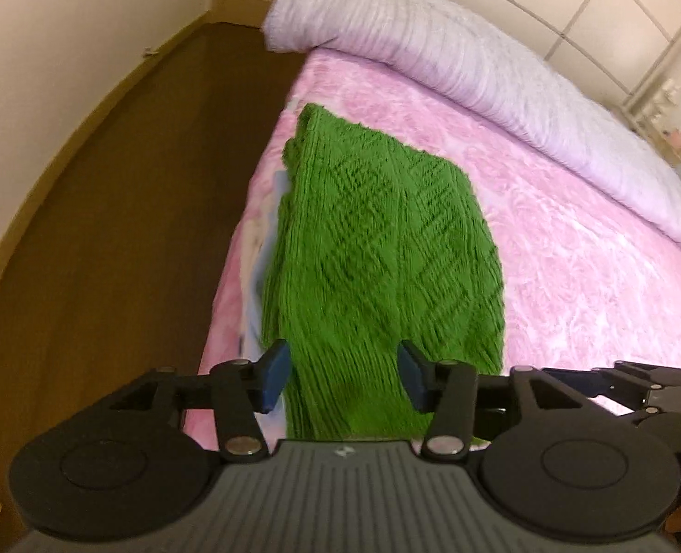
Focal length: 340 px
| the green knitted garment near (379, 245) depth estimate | 23.9cm. |
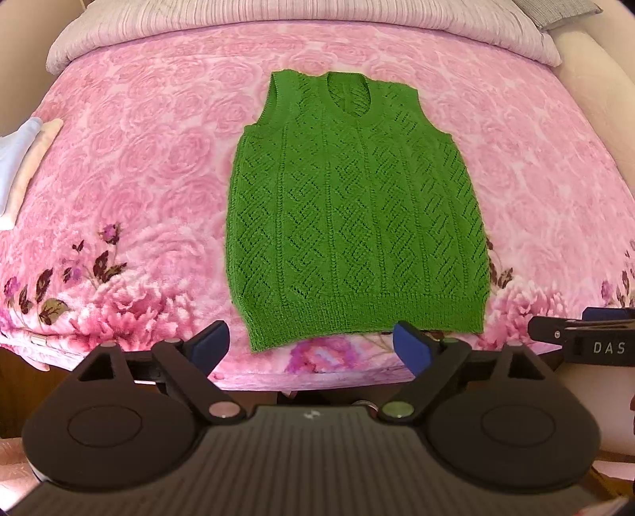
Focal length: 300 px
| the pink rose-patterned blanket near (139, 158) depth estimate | 48.3cm. |
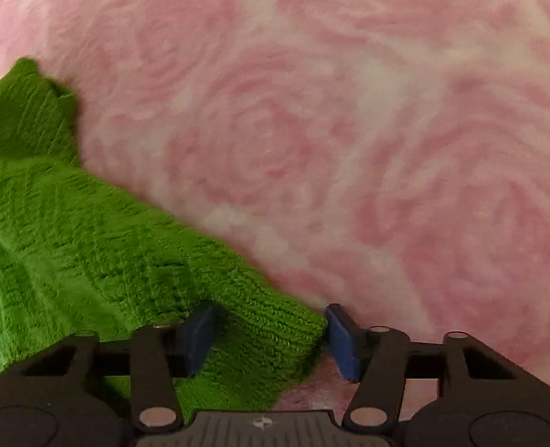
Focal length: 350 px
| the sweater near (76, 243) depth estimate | 16.8cm. |
